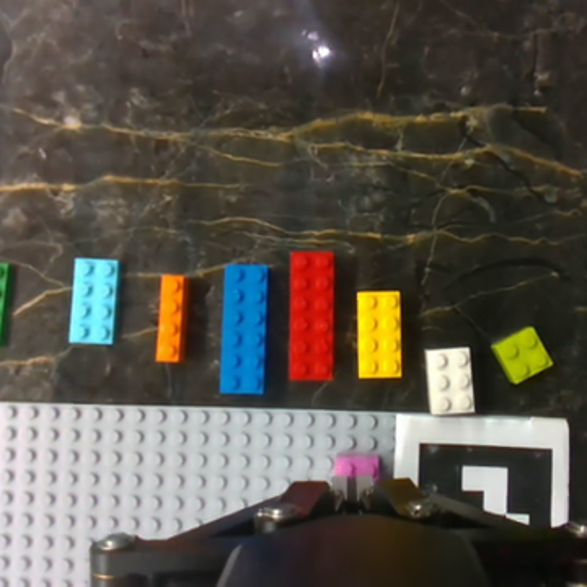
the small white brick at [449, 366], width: I'd say 1.6 cm.
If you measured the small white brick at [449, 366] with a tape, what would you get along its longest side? About 2.3 cm.
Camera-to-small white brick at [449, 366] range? That's 27.5 cm.
